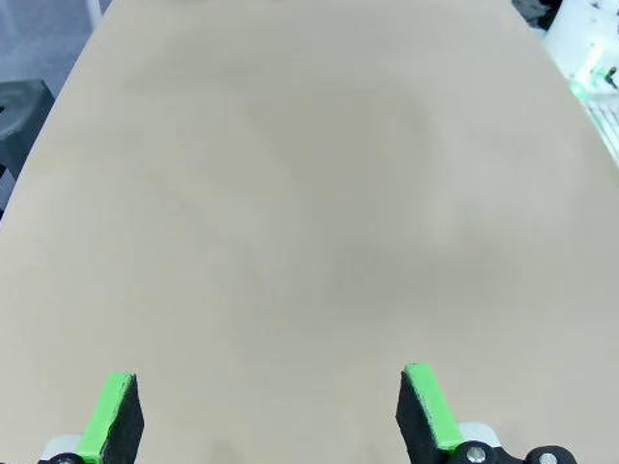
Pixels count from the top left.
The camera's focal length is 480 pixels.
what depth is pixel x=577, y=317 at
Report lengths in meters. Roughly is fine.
0.33

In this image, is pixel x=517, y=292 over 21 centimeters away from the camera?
Yes

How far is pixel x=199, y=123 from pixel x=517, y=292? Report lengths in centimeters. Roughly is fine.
31

